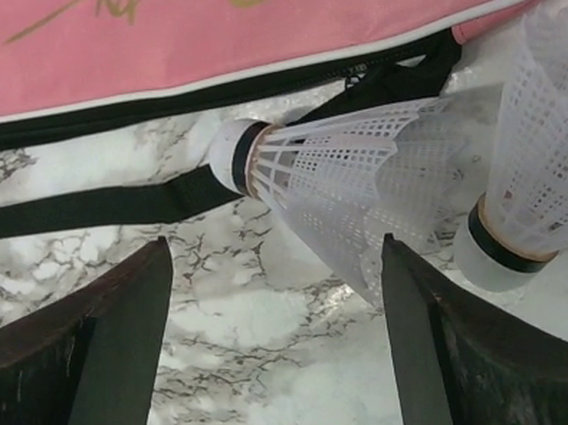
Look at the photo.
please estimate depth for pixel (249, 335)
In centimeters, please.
24.8 cm
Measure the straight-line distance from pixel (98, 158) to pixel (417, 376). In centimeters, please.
20.4 cm
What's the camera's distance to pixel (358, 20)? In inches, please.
6.6 in
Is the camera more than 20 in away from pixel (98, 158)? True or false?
False
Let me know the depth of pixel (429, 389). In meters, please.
0.096 m
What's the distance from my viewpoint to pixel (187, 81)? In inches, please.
8.2 in
